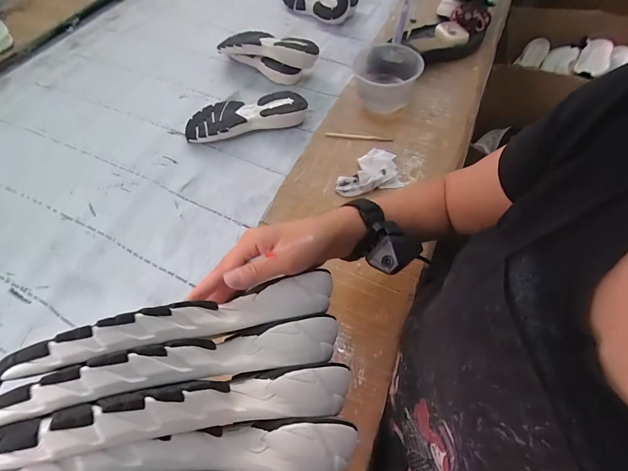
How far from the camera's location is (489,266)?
0.22 m

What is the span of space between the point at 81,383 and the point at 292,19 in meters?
1.04

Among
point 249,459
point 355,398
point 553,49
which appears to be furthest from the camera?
point 553,49

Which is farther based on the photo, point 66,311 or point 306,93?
point 306,93

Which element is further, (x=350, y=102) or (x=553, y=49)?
(x=553, y=49)

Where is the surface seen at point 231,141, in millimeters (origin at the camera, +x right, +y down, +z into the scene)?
(-168, -190, 659)

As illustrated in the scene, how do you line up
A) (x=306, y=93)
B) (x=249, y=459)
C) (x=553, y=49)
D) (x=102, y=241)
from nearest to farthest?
(x=249, y=459) → (x=102, y=241) → (x=306, y=93) → (x=553, y=49)

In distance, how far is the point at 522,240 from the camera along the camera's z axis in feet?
0.67

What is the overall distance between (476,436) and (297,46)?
0.76 metres

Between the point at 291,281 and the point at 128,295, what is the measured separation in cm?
34.6

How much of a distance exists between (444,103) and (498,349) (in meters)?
0.61

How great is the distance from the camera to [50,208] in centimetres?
58.9

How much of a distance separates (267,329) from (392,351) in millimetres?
215

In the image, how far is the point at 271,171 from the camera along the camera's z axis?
0.63 meters

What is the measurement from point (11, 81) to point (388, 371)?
105.7cm

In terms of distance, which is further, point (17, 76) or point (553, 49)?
point (553, 49)

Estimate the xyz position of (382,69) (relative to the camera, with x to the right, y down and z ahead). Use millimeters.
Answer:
(141, -345, 677)

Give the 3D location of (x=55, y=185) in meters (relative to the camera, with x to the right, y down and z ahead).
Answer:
(-0.490, -0.095, 0.616)

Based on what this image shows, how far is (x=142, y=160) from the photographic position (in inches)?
25.49

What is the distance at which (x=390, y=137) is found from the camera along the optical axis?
625 millimetres

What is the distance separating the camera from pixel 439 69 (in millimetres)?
708

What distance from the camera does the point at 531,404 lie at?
6.97 inches

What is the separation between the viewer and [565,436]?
0.534ft
